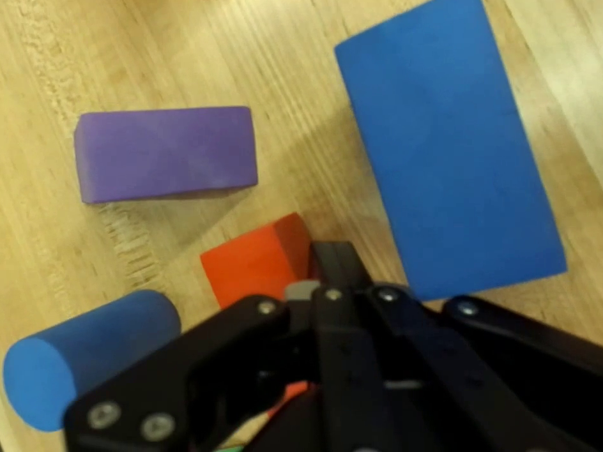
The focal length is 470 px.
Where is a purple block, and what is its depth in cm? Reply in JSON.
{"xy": [167, 156], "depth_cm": 20.1}
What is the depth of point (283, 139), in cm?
21.3
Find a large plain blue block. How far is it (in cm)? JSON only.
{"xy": [454, 152], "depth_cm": 12.3}
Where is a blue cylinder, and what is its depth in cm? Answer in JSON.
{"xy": [96, 355], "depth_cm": 18.8}
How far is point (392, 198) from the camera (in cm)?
13.2
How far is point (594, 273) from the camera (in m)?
0.18
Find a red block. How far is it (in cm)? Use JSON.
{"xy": [249, 256], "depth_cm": 18.5}
